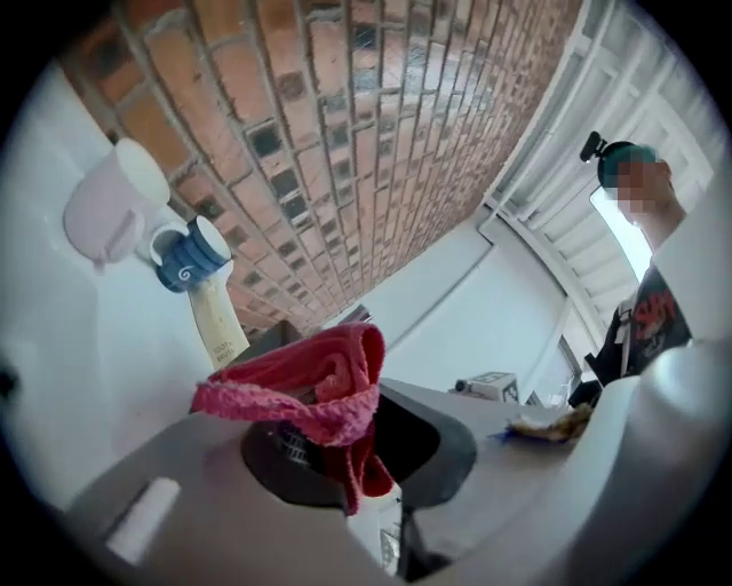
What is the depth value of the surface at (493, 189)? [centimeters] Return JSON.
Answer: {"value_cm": 124.5}
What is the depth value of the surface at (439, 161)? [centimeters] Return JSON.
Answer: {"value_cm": 48.5}
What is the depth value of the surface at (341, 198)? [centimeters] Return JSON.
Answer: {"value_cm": 38.1}
